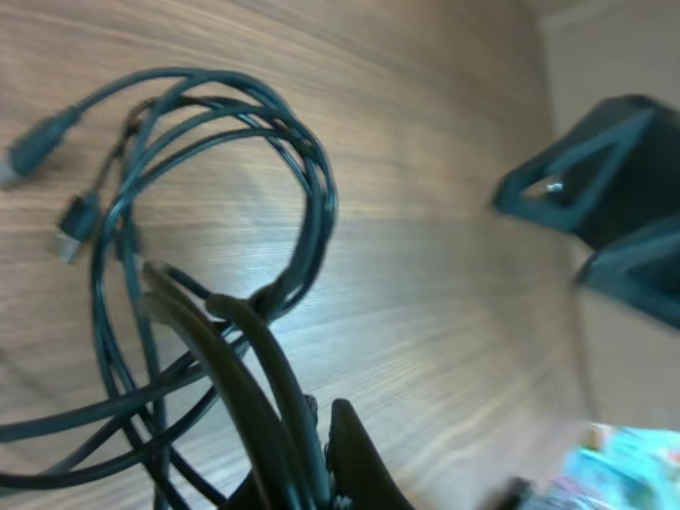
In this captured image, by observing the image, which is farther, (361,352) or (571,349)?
(571,349)

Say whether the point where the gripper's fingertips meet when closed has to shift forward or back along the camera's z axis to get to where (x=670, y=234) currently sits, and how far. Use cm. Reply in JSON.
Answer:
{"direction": "forward", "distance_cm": 5.7}

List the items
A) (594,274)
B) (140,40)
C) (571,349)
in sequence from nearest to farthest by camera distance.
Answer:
(594,274) → (140,40) → (571,349)

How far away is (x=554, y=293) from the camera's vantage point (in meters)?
0.769

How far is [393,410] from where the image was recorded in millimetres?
404

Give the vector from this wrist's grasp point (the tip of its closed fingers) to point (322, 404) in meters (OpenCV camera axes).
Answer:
(-0.010, 0.077, 0.245)

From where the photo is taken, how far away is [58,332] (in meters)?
0.212

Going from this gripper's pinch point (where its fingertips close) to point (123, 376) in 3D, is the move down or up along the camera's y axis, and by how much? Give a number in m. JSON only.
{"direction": "down", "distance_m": 0.026}

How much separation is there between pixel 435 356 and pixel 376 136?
22.5 cm

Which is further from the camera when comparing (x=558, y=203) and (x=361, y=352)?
(x=361, y=352)

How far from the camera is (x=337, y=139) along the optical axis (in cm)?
38.4

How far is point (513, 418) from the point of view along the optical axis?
596 millimetres

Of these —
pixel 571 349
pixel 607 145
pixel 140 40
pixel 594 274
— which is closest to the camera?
pixel 594 274

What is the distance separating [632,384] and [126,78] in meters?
0.929

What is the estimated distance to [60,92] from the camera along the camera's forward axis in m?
0.224

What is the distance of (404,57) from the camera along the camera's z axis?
18.94 inches

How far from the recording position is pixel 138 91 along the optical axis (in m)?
0.256

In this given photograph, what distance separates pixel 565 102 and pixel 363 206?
0.662 meters

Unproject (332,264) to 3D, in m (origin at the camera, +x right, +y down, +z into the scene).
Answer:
(-0.006, 0.007, 0.363)

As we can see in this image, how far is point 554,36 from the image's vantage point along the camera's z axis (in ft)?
2.874

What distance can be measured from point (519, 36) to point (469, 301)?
0.506 metres

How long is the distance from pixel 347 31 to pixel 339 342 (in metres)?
0.272

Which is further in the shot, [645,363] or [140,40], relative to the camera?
[645,363]

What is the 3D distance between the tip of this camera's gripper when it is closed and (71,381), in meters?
0.175

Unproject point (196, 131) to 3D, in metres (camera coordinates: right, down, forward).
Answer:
(-0.089, -0.077, 0.281)

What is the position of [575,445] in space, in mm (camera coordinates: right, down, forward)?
(398, 322, 780)

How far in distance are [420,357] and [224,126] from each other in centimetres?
27.8
